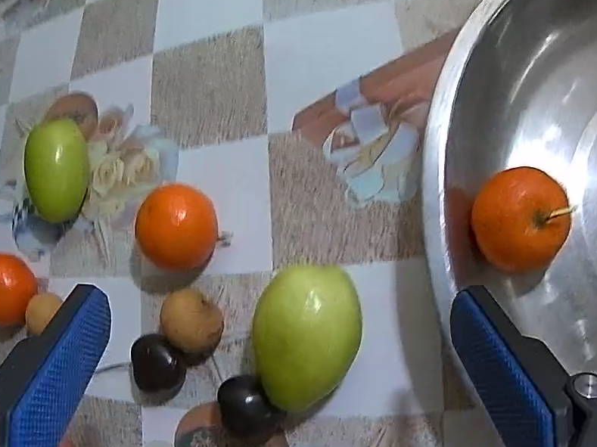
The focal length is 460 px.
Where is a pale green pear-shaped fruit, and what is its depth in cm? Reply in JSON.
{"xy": [306, 348], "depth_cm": 14.3}
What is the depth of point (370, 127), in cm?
19.6
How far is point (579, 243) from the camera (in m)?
0.151
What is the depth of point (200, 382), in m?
0.184
